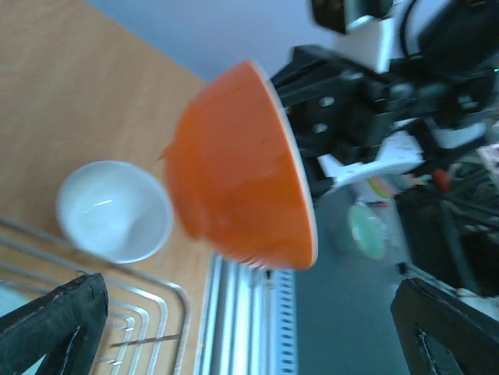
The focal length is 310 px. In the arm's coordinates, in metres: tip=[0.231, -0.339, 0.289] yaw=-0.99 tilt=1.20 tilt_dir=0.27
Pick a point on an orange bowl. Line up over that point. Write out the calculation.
Orange bowl: at (235, 173)
Where the gripper would land: (60, 366)
Error right in the picture ≈ -0.003 m
Error up in the picture ≈ 0.051 m
Picture right, in the arm's axes = (cos(yaw), sin(yaw)) = (cos(-0.99), sin(-0.99)) = (0.549, -0.836)
Picture up, in the arm's axes = (-sin(yaw), cos(yaw)) = (0.836, 0.549)
Move = error right · picture right + error up · picture up = -0.003 · (0.549, -0.836) + 0.051 · (0.836, 0.549) = (0.041, 0.031) m
Target = tip + move = (0.231, -0.339) + (0.041, 0.031) = (0.272, -0.308) m
Distance to move = √(0.041² + 0.031²) = 0.051 m
Lined up before moving (within 0.02 m)? 0.051 ≥ 0.02, so no
